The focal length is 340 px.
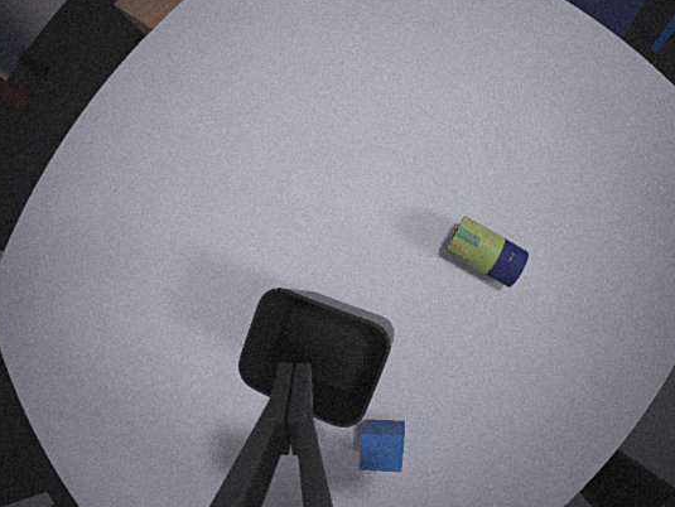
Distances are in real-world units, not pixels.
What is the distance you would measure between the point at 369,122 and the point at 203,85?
0.218 meters

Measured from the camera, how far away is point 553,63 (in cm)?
27.3

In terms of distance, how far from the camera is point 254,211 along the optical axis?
1.031ft

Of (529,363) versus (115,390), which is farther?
(115,390)

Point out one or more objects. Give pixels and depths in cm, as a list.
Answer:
- battery (487,251): 23.6 cm
- cube (382,445): 22.9 cm
- bin (322,344): 28.1 cm

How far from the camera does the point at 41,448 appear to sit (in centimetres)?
125.8

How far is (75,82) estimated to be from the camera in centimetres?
159.4

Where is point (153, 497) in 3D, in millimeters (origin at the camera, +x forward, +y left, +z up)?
(295, 223, -306)

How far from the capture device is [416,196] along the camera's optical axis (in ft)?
0.936

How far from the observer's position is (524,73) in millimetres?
278

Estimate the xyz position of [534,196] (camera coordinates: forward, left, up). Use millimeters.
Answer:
(263, -177, 49)

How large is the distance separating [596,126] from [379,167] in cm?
23.7

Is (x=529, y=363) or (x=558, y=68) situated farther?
(x=558, y=68)

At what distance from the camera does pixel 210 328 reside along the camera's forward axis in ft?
1.007

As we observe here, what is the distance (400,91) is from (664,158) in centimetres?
31.1

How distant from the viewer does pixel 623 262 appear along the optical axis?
236 millimetres

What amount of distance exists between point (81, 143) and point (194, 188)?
274mm
